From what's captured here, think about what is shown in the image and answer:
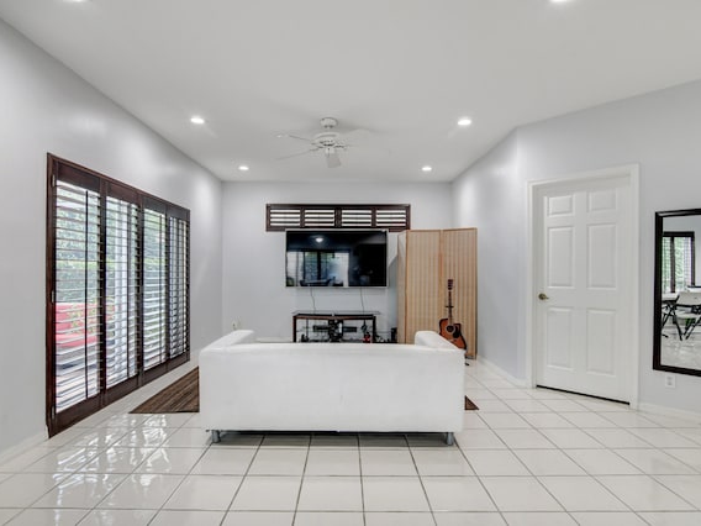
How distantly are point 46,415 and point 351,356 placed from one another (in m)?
2.24

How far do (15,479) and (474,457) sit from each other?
9.22 feet

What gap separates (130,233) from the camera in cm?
381

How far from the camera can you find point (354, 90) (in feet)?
11.0

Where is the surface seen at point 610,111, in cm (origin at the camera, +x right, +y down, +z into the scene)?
(243, -141, 362)

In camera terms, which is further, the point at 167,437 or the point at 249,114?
the point at 249,114

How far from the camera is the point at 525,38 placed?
8.53 ft

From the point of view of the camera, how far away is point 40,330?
2718mm

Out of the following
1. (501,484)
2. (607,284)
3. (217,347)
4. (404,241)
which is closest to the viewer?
(501,484)

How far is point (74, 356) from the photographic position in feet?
9.98

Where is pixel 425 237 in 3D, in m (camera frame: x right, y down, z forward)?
(1.11, -0.38, 5.77)

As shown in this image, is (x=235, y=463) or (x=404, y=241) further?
(x=404, y=241)

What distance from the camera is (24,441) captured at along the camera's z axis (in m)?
2.58

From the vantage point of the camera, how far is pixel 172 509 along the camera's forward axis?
2011 millimetres

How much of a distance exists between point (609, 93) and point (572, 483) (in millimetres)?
3177

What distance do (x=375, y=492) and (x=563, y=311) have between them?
2831 mm

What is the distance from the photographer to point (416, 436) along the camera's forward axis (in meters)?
2.90

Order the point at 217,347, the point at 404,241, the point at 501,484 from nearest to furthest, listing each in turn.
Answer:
1. the point at 501,484
2. the point at 217,347
3. the point at 404,241

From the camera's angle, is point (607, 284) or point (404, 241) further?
point (404, 241)

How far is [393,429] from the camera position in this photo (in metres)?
2.68

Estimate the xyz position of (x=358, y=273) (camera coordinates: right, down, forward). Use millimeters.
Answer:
(132, 172, 6309)

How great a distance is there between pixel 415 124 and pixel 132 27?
8.66ft

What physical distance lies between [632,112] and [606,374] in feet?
8.03
